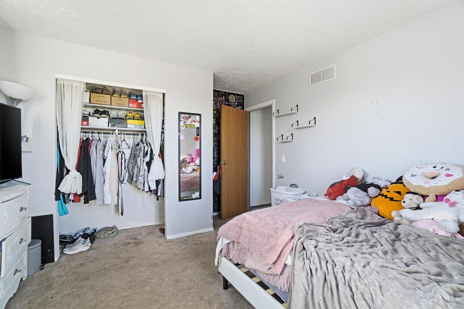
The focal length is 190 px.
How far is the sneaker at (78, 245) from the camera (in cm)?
246.5
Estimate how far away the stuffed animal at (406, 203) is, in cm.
153.5
